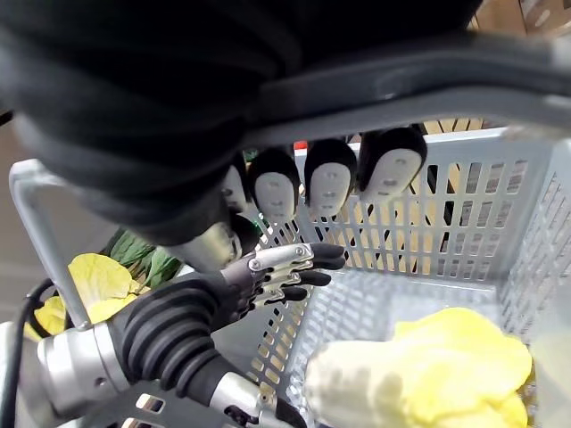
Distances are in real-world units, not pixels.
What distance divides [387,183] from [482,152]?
8.16 inches

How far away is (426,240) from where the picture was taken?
326mm

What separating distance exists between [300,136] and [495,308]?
1.213 ft

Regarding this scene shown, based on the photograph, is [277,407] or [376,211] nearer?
[277,407]

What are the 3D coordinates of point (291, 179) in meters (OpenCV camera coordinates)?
(0.004, -0.015, 0.088)

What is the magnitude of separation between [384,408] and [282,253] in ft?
0.549

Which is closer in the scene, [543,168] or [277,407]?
[277,407]

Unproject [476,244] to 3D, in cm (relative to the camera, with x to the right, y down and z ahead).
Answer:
(22.3, 2.3, 30.2)

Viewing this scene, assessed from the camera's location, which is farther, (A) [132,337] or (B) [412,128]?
(A) [132,337]

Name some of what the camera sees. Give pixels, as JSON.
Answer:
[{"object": "cabbage", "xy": [427, 374]}]

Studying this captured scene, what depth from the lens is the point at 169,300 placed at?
0.175m

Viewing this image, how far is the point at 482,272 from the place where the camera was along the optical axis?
1.074 ft

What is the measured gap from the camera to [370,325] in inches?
14.18

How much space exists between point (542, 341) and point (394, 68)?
28.2 cm

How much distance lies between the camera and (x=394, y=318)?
35.3 centimetres

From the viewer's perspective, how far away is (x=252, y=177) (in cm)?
8.8

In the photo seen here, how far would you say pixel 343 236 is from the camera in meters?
0.381

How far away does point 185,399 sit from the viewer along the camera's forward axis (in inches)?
5.70
